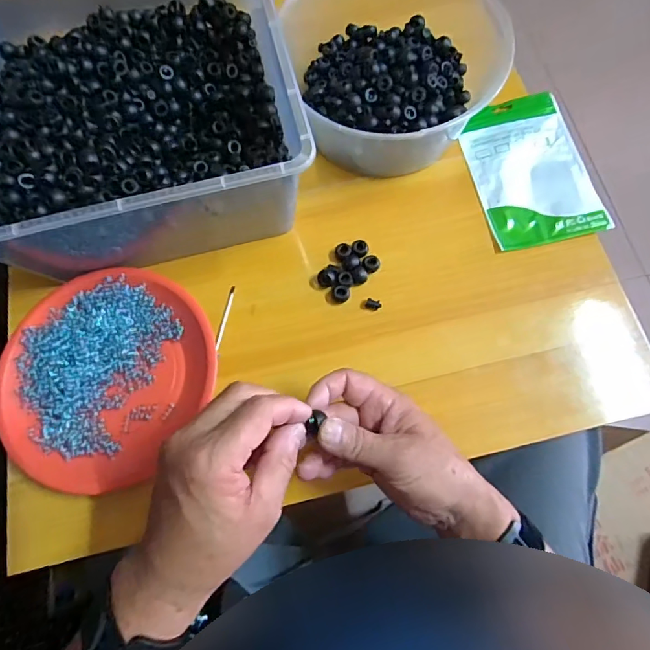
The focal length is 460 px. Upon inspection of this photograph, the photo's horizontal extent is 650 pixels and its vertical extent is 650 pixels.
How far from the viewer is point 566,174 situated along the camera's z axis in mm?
478

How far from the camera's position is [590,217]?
0.460 meters

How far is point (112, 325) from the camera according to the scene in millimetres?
435

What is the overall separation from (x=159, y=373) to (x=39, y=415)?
0.111 metres

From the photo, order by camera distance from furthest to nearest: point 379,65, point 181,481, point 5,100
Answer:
point 379,65, point 5,100, point 181,481

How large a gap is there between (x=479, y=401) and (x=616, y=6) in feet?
5.104

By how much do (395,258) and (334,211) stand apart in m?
0.081

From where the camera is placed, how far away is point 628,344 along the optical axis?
1.371ft

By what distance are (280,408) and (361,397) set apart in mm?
79

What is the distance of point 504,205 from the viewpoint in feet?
1.553

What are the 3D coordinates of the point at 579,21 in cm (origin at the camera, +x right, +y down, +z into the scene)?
(82.2, -98.6, 141.1)

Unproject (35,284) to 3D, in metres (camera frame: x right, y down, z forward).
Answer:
(-0.293, -0.043, 0.460)

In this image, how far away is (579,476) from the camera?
0.457 metres

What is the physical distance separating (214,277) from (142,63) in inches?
9.25

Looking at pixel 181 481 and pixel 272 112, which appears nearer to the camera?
pixel 181 481

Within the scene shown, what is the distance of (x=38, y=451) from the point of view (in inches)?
16.27

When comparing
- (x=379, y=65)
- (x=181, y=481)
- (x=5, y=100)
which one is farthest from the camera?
(x=379, y=65)

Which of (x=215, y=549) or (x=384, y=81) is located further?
(x=384, y=81)

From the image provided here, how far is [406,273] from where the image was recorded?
46.2cm

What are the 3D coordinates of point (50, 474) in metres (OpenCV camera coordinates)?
(-0.233, 0.125, 0.400)

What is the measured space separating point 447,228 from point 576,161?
0.158 meters

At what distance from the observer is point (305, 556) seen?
521mm

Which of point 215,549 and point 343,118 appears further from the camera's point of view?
point 343,118
